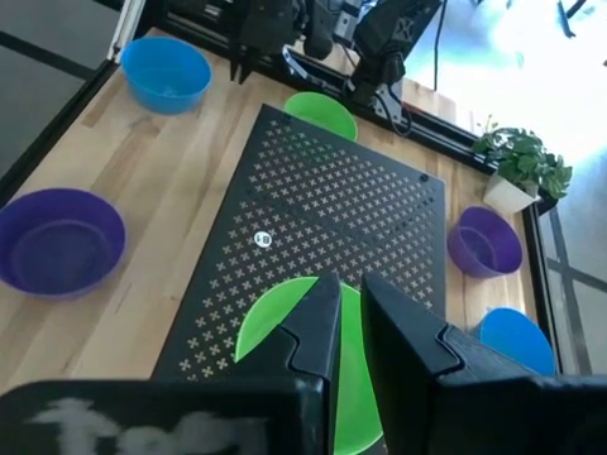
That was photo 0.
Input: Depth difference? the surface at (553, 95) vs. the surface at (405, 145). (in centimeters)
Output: Close to 236 centimeters.
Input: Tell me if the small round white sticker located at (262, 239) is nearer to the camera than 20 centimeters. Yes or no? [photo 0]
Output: No
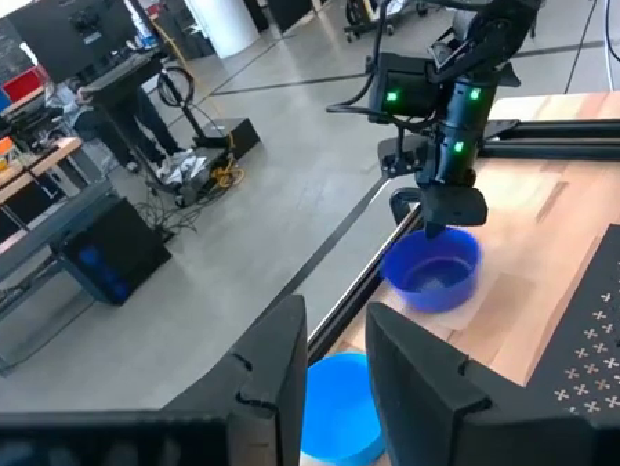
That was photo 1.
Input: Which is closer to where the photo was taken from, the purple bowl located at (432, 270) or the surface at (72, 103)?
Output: That's the purple bowl located at (432, 270).
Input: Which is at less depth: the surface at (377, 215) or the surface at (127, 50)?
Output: That's the surface at (377, 215).
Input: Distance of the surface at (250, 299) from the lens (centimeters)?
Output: Maybe 214 centimeters.
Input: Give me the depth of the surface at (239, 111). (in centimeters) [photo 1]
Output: Close to 432 centimeters.
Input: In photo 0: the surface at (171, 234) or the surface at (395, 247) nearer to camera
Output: The surface at (395, 247) is in front.
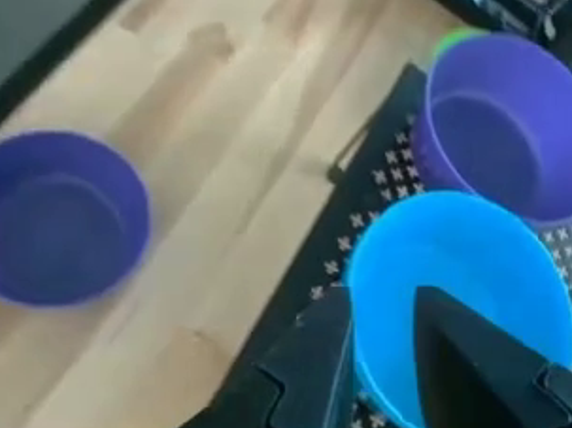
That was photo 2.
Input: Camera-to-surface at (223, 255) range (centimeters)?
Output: Approximately 47 centimeters.
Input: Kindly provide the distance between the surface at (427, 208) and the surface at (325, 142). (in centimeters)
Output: Approximately 24 centimeters.
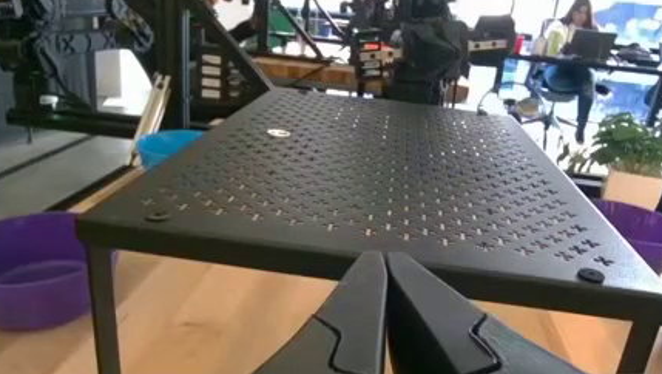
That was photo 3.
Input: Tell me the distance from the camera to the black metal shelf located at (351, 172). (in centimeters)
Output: 28 centimeters from the camera.
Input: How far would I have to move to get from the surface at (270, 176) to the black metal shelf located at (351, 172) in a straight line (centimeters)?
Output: Straight line: 5 centimeters.
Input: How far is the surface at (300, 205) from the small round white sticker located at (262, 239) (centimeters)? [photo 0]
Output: Just about 6 centimeters.
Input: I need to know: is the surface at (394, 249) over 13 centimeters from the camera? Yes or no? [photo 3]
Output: Yes
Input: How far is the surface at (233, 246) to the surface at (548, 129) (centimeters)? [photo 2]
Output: I get 24 centimeters.
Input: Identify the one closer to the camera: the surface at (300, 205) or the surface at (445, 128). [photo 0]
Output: The surface at (300, 205) is nearer.
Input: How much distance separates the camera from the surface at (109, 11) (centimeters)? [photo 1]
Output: Depth: 276 centimeters.
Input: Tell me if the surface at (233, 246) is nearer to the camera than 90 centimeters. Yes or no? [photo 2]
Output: Yes
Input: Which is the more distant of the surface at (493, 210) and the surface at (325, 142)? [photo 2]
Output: Looks like the surface at (325, 142).
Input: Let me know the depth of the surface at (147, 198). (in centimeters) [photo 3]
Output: That's 22 centimeters.
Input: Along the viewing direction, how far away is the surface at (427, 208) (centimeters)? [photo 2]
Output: About 29 centimeters from the camera.
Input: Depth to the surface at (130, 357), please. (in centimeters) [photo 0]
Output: The camera is 42 centimeters from the surface at (130, 357).
